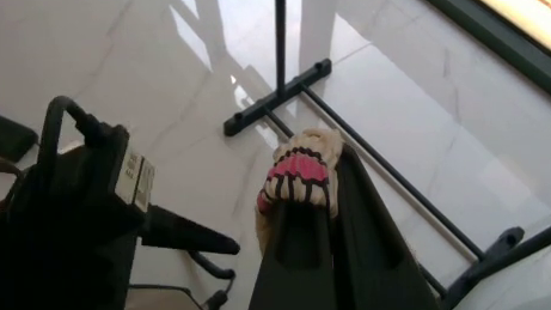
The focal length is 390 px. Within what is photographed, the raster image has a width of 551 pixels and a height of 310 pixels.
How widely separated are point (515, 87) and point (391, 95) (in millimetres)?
334

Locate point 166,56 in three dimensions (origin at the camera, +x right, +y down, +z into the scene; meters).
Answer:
(-0.337, -0.305, 1.212)

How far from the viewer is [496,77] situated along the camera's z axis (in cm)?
104.5

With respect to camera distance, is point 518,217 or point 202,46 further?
point 202,46

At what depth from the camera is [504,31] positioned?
105.8cm

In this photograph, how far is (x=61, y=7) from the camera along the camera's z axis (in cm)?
132.8

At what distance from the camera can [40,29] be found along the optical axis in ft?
4.203

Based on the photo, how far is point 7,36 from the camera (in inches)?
49.97

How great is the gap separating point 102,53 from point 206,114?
425mm

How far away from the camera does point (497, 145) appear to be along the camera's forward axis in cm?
96.2

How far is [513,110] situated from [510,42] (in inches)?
7.85

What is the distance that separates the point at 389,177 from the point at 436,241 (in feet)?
0.620

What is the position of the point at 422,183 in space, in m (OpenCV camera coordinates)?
(0.368, 0.071, 0.948)

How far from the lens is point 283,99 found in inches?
43.72

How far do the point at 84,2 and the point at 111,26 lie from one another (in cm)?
16.5

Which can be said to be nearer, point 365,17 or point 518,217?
point 518,217

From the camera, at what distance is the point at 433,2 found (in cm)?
118.7

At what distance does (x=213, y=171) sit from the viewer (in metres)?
1.013

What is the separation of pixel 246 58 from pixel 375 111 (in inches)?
16.76

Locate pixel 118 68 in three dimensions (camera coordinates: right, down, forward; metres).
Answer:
(-0.479, -0.264, 1.197)

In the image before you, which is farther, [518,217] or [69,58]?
[69,58]
